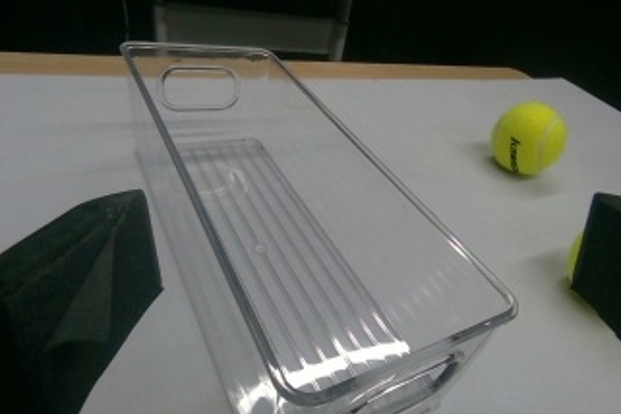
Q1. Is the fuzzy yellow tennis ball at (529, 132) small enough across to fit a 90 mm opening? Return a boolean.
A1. True

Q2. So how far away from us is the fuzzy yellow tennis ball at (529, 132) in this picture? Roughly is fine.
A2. Approximately 37 cm.

